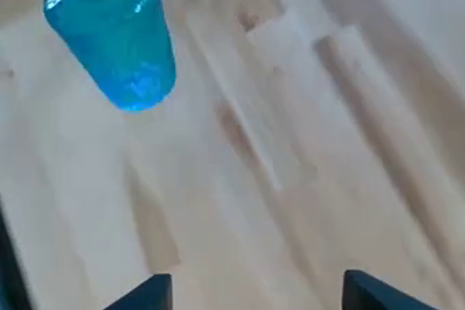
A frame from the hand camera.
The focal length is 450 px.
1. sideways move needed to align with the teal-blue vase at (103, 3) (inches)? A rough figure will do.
3 inches left
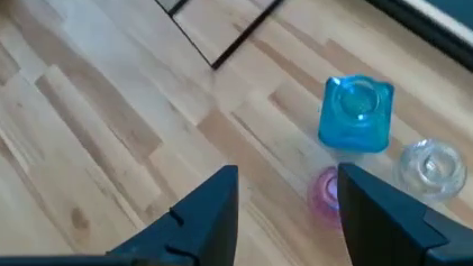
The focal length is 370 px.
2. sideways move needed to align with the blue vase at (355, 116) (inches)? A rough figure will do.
3 inches right
